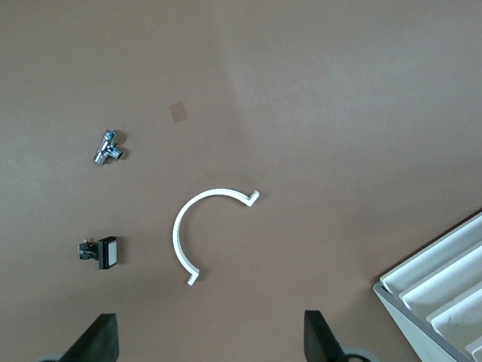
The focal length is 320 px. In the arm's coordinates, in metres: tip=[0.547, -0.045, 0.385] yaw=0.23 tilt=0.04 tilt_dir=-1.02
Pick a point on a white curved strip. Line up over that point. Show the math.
White curved strip: pixel (249, 201)
Spot straight below the gripper: (223, 206)
Offset right in the picture ≈ 0.043 m
Offset up in the picture ≈ 0.011 m
Picture right, in the arm's axes = (cos(yaw), sin(yaw)) = (cos(0.23), sin(0.23)) = (0.974, 0.228)
Picture up, in the arm's axes = (-sin(yaw), cos(yaw)) = (-0.228, 0.974)
Move = offset right * picture right + offset up * picture up = 0.043 * (0.974, 0.228) + 0.011 * (-0.228, 0.974) = (0.039, 0.021) m
Goal = tip + move = (0.547, -0.045) + (0.039, 0.021) = (0.586, -0.024) m
Distance to move = sqrt(0.039^2 + 0.021^2) = 0.044 m
Lined up already (within 0.02 m)? 0.044 >= 0.02, so no
